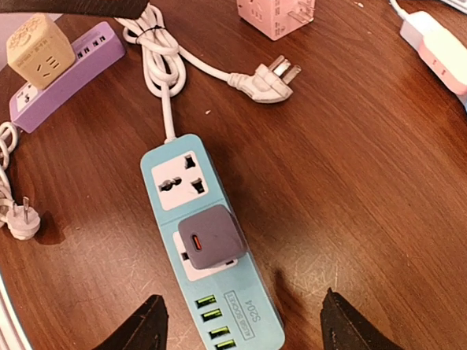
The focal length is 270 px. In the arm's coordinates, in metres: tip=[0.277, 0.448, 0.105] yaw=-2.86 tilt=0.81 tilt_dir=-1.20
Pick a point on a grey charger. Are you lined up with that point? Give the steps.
Grey charger: pixel (210, 233)
Spot straight below the gripper: (254, 296)
Offset right in the image ≈ -0.018 m
Offset up in the image ≈ 0.034 m
Image right, in the arm's axes = (cos(yaw), sin(yaw)) = (cos(-2.86), sin(-2.86)) = (-0.961, -0.278)
Image up, in the arm's axes = (-sin(yaw), cos(yaw)) = (0.278, -0.961)
Move = offset right × image right + offset up × image up = -0.018 × (-0.961, -0.278) + 0.034 × (0.278, -0.961) = (0.027, -0.028) m
Target = tip + move = (0.277, 0.448) + (0.027, -0.028) = (0.304, 0.420) m
Distance to move = √(0.027² + (-0.028)²) = 0.039 m
Lined up (within 0.02 m)? 0.039 ≥ 0.02, so no
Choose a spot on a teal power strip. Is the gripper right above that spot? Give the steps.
Teal power strip: pixel (230, 303)
Spot straight below the gripper: (254, 296)
Offset right in the image ≈ -0.015 m
Offset up in the image ≈ -0.004 m
Image right, in the arm's axes = (cos(yaw), sin(yaw)) = (cos(-2.86), sin(-2.86)) = (-0.961, -0.278)
Image up, in the arm's axes = (-sin(yaw), cos(yaw)) = (0.278, -0.961)
Move = offset right × image right + offset up × image up = -0.015 × (-0.961, -0.278) + (-0.004) × (0.278, -0.961) = (0.013, 0.008) m
Target = tip + move = (0.277, 0.448) + (0.013, 0.008) = (0.290, 0.456) m
Distance to move = √(0.013² + 0.008²) = 0.015 m
Lined up (within 0.02 m)? 0.015 < 0.02, so yes
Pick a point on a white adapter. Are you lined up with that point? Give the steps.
White adapter: pixel (277, 7)
Spot straight below the gripper: (254, 296)
Offset right in the image ≈ 0.032 m
Offset up in the image ≈ 0.231 m
Image right, in the arm's axes = (cos(yaw), sin(yaw)) = (cos(-2.86), sin(-2.86)) = (-0.961, -0.278)
Image up, in the arm's axes = (-sin(yaw), cos(yaw)) = (0.278, -0.961)
Move = offset right × image right + offset up × image up = 0.032 × (-0.961, -0.278) + 0.231 × (0.278, -0.961) = (0.033, -0.231) m
Target = tip + move = (0.277, 0.448) + (0.033, -0.231) = (0.310, 0.217) m
Distance to move = √(0.033² + (-0.231)²) = 0.233 m
Lined up (within 0.02 m)? 0.233 ≥ 0.02, so no
